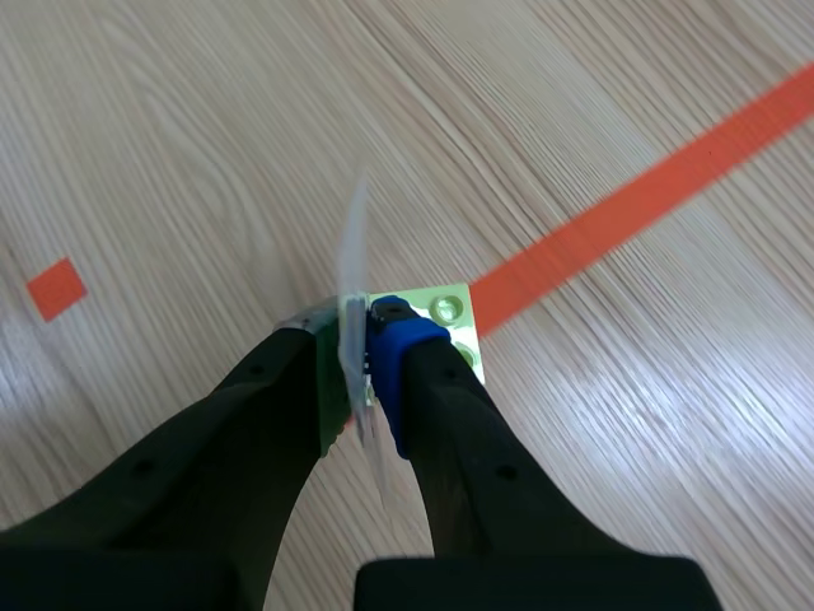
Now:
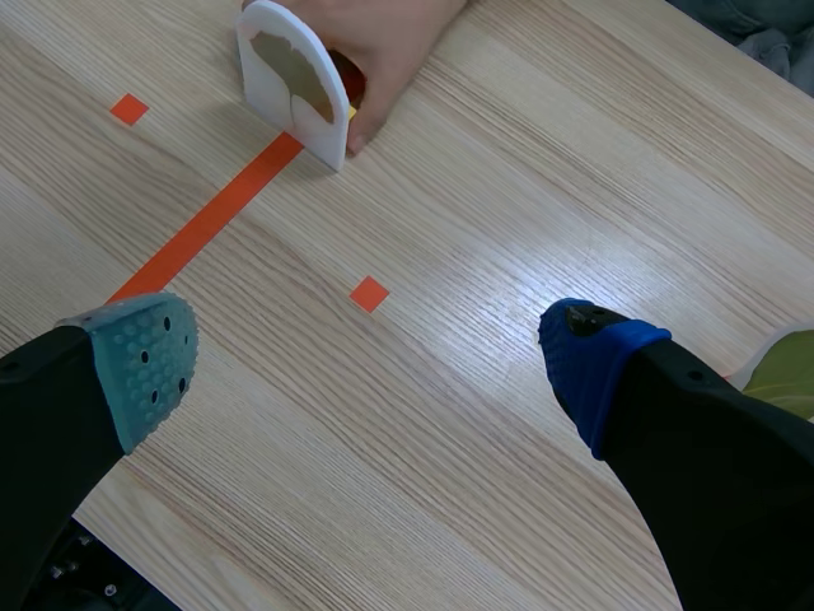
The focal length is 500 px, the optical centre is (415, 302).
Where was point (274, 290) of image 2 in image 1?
out of view
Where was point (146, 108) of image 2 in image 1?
[82, 292]
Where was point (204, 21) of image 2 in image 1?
[234, 144]
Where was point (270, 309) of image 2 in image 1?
out of view
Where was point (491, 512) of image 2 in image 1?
out of view
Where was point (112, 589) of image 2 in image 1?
out of view
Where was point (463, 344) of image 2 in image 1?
out of view
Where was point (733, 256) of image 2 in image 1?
out of view
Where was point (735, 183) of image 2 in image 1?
out of view
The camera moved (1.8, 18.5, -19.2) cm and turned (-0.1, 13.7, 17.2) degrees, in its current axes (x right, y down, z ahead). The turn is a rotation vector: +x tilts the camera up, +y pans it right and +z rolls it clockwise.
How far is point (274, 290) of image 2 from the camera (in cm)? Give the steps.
Match in image 1: out of view, so can't triangulate
Depth ≈ 33.4 cm
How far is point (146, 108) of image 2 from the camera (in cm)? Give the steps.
Match in image 1: (82, 292)
Lens distortion: small
With the camera's turn undone = (82, 292) rotated by (0.1, -13.7, -17.2) degrees = (-110, 431)
Disparity in y = 431 − 108 = 323 px
Pixels from centre = 431 − 302 = 129 px
Depth = (focal length × move down − pixels from centre × move ahead) / disparity = (500 × 18.5 − 129 × (-19.2)) / 323 = (9250 − (-2476.8)) / 323 = 11726.8 / 323 = 36.3 cm
